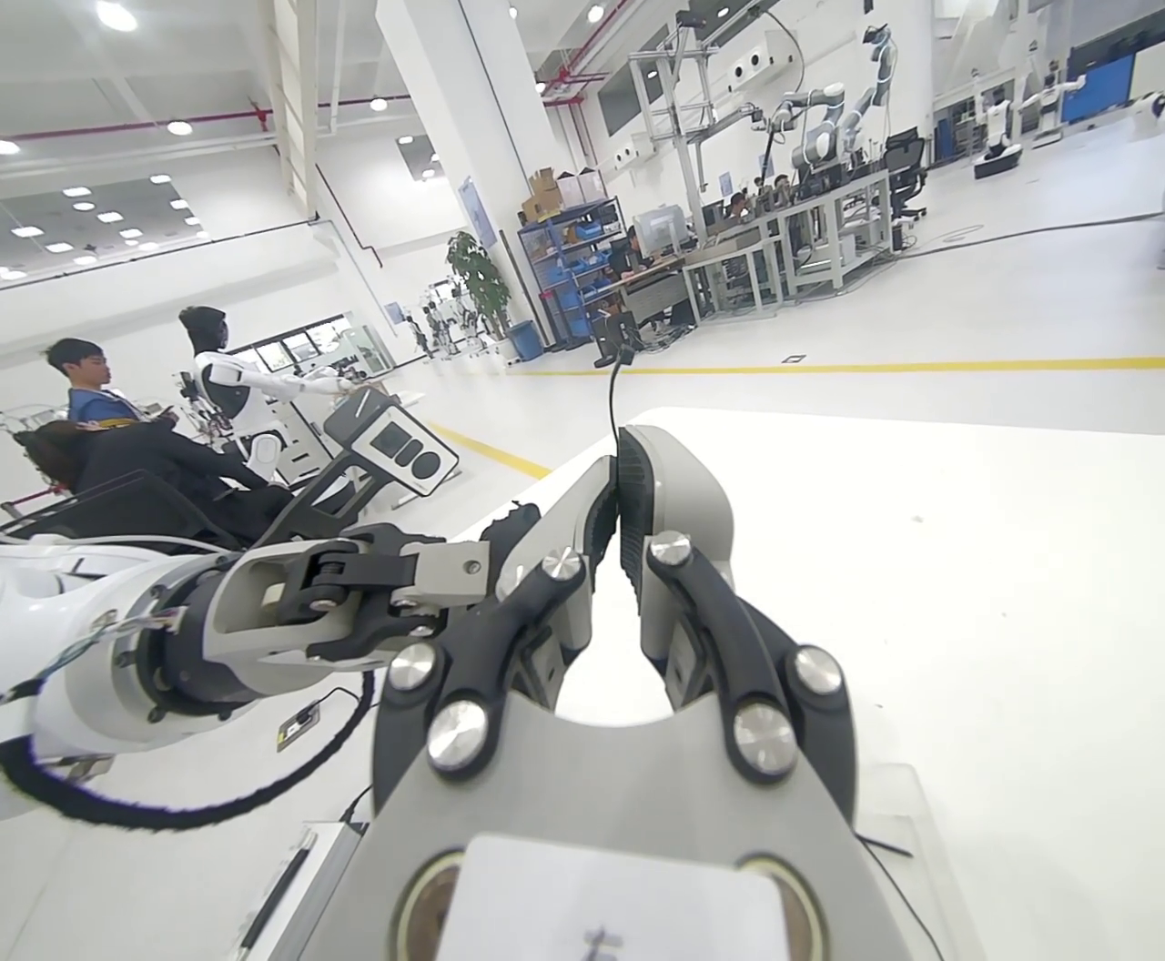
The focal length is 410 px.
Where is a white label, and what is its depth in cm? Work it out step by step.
Pixel: (523, 899)
Endpoints: (454, 897), (779, 897)
Span in the image = 779 - 454 = 325 px
True span: about 3.5 cm
Depth = focal length * true span / span in the image = 410 * 3.5 / 325 = 4.4 cm
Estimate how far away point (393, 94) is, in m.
5.814
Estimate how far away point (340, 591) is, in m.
0.142
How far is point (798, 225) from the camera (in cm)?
394.4
